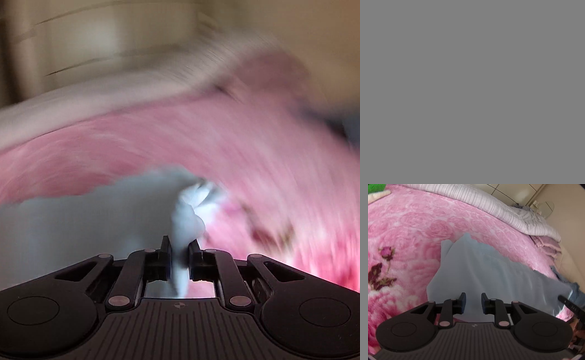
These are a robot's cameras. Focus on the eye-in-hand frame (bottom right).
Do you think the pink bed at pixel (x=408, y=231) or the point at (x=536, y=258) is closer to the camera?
pink bed at pixel (x=408, y=231)

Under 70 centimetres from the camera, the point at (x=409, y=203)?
Yes

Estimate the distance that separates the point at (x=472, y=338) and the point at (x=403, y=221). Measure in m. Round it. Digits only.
0.35

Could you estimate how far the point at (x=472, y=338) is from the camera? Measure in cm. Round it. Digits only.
5

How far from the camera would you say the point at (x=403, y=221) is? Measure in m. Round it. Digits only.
0.23

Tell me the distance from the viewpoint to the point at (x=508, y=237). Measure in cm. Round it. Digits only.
57

